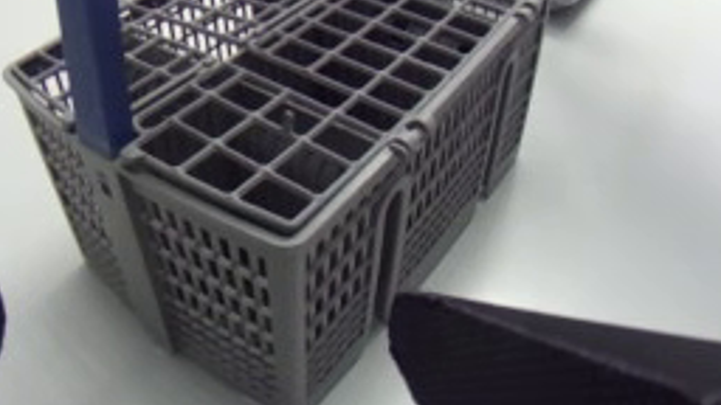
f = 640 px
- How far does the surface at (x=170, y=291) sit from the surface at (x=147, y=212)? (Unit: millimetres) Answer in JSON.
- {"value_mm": 44}
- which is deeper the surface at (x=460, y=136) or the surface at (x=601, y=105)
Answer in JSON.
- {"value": "surface at (x=601, y=105)"}
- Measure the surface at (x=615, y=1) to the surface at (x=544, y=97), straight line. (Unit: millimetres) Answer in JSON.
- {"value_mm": 183}
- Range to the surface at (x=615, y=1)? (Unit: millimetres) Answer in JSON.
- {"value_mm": 521}
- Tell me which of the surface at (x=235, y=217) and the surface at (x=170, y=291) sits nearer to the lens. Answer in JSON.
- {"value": "surface at (x=235, y=217)"}
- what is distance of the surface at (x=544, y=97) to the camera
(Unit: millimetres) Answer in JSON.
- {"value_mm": 415}
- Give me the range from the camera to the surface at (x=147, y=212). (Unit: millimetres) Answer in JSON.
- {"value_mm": 197}
